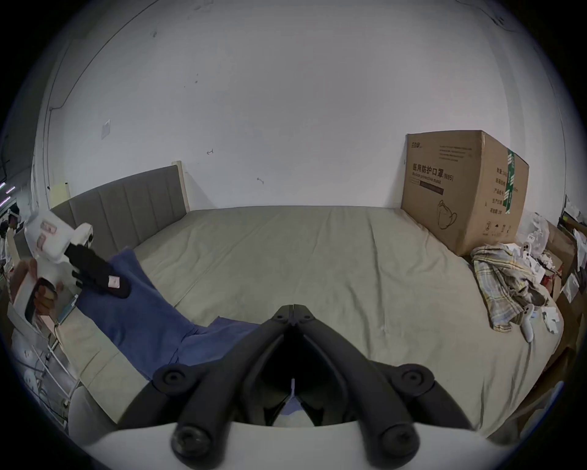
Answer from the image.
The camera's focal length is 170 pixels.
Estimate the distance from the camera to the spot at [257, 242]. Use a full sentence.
Seen from the camera, the spot at [257, 242] lies at a depth of 25.1 in.
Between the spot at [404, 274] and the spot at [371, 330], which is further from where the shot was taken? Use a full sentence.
From the camera's viewpoint, the farther of the spot at [371, 330] and the spot at [404, 274] is the spot at [404, 274].
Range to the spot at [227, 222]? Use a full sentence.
The distance between the lens and the spot at [227, 222] is 33.0 in.
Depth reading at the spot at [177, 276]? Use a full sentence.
The distance from the camera to the spot at [177, 276] is 17.7 in.
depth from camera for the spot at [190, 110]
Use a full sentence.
The spot at [190, 110] has a depth from the camera of 32.5 in.
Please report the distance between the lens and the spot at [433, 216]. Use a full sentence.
The z-distance from the camera to the spot at [433, 216] is 25.9 in.
